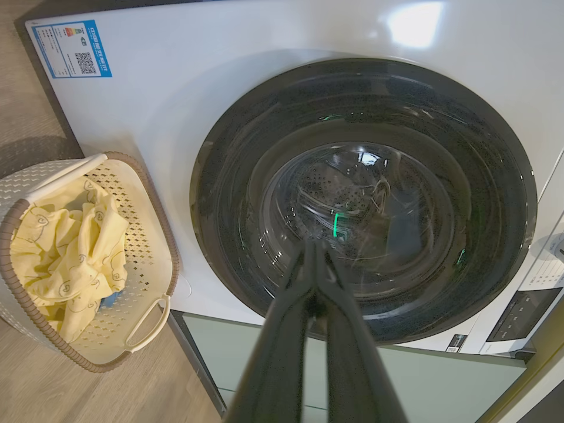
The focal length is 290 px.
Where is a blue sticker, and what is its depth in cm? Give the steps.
Position in the image: (69, 42)
Edges: (68, 22), (74, 77)
Span in the image = √((74 - 68)² + (77 - 22)²) = 55 px
Physical span ≈ 6.9 cm
Depth = focal length × physical span / span in the image = 290 × 6.9 / 55 = 36.4 cm
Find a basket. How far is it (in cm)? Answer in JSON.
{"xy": [147, 282], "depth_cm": 52.7}
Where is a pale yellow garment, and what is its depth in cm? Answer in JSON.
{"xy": [69, 239], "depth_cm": 39.6}
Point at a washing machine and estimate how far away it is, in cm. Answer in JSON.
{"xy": [435, 134], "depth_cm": 33.4}
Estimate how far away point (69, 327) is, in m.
0.402
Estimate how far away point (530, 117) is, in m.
0.315
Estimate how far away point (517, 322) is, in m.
0.487
